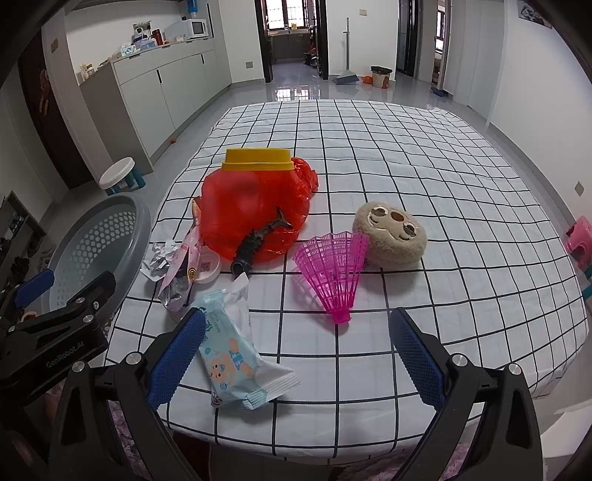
The blue wipes packet located at 237,352 and the beige plush toy located at 390,233: distance? In centimetres, please.
15.3 centimeters.
The red plastic bag located at 255,207 and the small round lid located at 209,268: distance? In centimetres, please.
7.5 centimeters.
The dark toy fish located at 255,241 and the yellow-lidded jar located at 257,159: distance? In centimetres, please.
7.5 centimeters.
